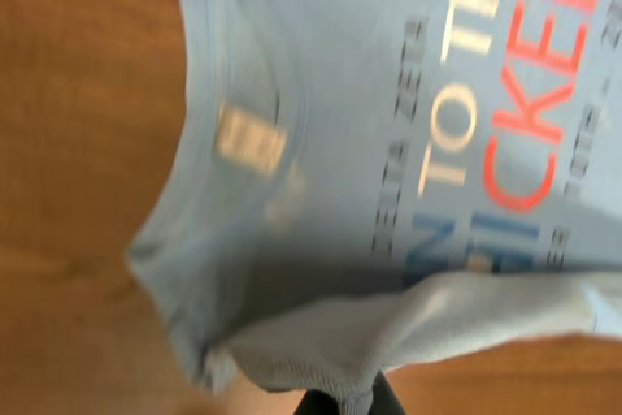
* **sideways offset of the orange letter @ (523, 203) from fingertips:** right by 12.2 cm
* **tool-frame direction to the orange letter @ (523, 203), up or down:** down
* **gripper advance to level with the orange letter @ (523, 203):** 21.0 cm
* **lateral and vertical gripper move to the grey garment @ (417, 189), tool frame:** right by 4.4 cm and down by 2.5 cm
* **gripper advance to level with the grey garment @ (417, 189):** 19.9 cm
